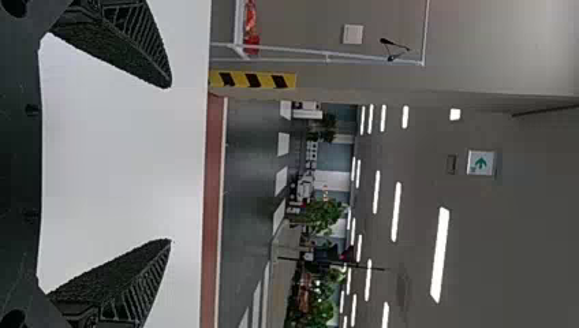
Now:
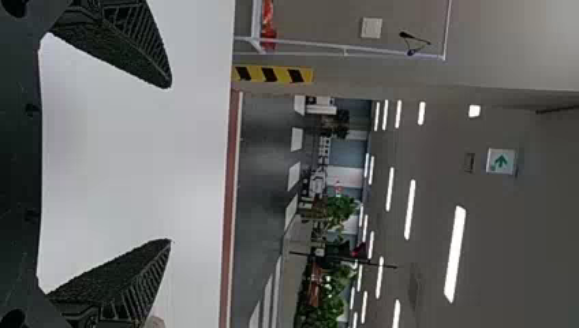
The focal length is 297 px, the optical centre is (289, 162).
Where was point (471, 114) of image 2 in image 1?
[452, 117]
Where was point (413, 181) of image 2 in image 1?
[398, 183]
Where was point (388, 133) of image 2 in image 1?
[374, 137]
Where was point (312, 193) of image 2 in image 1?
[299, 197]
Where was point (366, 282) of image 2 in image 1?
[355, 285]
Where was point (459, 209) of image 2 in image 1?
[443, 211]
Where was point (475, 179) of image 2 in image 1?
[457, 181]
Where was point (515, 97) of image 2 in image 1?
[492, 101]
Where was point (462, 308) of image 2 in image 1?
[448, 308]
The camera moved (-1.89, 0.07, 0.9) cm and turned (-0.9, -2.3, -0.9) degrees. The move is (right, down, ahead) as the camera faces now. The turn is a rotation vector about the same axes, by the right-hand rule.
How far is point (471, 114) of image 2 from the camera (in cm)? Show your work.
In image 1: (452, 117)
Lens distortion: small
Corrected for the turn = (452, 117) rotated by (0.9, 2.3, 0.9) degrees = (469, 114)
Disparity in x = 469 - 471 = -2 px, too small to triangulate
Estimated depth ≈ 370.9 cm
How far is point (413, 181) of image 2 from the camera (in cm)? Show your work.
In image 1: (398, 183)
Lens distortion: small
Corrected for the turn = (398, 183) rotated by (0.9, 2.3, 0.9) degrees = (411, 180)
Disparity in x = 411 - 413 = -2 px, too small to triangulate
Estimated depth ≈ 624.0 cm
